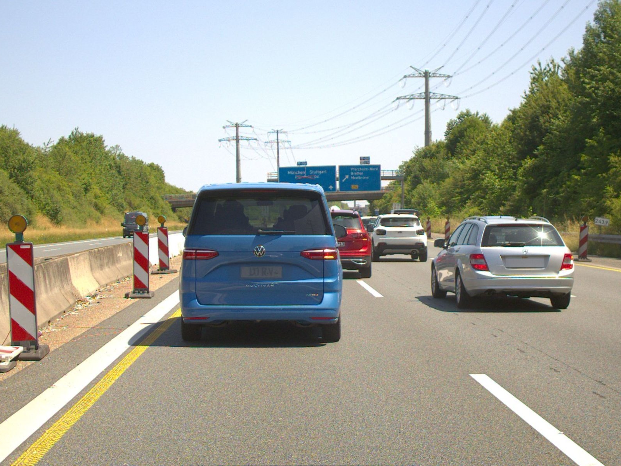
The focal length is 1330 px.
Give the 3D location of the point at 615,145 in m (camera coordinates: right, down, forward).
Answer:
(16.29, -4.62, 71.20)

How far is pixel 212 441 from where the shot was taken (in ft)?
29.2

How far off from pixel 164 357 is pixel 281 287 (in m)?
1.54

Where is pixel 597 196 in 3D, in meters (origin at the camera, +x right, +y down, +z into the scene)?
(14.24, -1.79, 66.08)

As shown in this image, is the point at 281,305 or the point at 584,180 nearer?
the point at 281,305

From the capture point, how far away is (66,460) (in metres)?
8.28

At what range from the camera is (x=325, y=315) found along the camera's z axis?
48.5 feet

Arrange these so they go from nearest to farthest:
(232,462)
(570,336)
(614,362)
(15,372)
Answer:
1. (232,462)
2. (15,372)
3. (614,362)
4. (570,336)

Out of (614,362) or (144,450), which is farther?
(614,362)

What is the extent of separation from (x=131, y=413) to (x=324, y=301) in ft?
16.0

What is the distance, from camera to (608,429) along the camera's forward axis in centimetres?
941

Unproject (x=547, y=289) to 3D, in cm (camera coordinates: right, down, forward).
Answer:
(355, 84, 2001)

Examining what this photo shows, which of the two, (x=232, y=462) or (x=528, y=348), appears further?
(x=528, y=348)

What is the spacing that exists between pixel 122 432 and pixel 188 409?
1103 millimetres

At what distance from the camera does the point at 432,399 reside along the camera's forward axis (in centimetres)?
1099

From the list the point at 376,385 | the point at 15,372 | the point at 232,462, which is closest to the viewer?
the point at 232,462

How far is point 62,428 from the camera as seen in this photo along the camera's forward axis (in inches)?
374

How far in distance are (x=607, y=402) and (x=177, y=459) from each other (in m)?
4.11

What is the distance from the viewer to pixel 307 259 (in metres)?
14.8

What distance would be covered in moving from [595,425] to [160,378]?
14.1 ft

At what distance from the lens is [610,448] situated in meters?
8.75

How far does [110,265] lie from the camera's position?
28272mm

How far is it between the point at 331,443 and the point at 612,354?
20.9 feet
